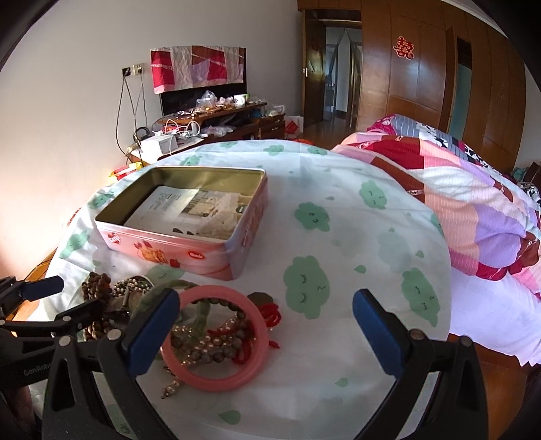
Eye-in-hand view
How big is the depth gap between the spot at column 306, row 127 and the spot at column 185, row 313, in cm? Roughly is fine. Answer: 281 cm
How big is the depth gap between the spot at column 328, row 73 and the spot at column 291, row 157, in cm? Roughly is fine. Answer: 258 cm
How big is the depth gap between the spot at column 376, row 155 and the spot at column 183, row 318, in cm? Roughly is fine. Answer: 35 cm
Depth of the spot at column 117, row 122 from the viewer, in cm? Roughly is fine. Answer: 101 cm
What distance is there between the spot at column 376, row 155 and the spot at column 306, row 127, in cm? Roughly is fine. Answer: 288 cm
